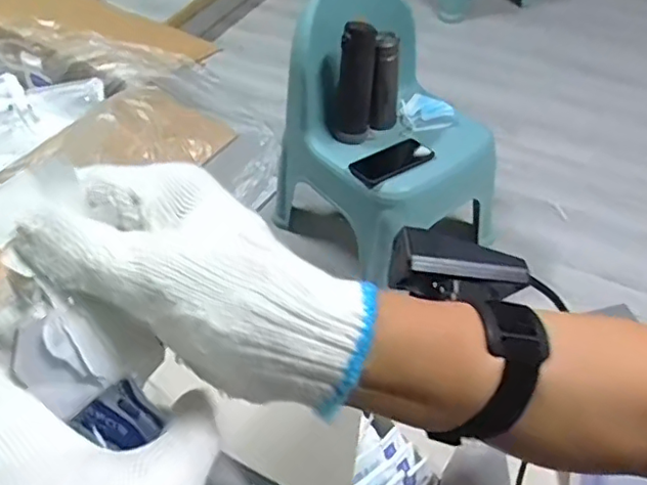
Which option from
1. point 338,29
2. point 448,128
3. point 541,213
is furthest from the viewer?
point 541,213

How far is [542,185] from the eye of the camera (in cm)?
168.1

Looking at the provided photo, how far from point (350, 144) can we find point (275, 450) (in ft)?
3.266

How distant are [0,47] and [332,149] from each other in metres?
0.643

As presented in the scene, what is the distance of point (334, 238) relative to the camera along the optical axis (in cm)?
150.0

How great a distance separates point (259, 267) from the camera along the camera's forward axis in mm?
226

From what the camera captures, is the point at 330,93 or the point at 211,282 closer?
the point at 211,282

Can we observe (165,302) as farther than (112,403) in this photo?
No

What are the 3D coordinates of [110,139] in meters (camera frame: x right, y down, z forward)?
(-0.276, -0.133, 0.788)

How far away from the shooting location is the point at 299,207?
1.547 m

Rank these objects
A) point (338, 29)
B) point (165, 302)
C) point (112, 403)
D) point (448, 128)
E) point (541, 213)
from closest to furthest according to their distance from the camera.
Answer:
1. point (165, 302)
2. point (112, 403)
3. point (338, 29)
4. point (448, 128)
5. point (541, 213)

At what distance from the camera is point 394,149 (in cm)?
132.5

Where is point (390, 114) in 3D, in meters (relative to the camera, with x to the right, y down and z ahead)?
(0.143, -0.275, 1.300)

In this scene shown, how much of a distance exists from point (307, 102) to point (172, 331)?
1065 mm

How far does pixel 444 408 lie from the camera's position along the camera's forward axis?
0.882 feet

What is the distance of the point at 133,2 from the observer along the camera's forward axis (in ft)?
7.086

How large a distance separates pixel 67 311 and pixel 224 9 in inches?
87.38

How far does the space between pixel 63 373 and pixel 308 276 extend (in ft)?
0.330

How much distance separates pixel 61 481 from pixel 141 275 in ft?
0.239

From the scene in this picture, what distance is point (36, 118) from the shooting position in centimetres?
100.2

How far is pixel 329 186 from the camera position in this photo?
4.198 ft

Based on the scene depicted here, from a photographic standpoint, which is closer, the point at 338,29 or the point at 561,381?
the point at 561,381

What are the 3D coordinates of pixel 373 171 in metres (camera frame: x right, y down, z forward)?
(0.111, -0.159, 1.362)
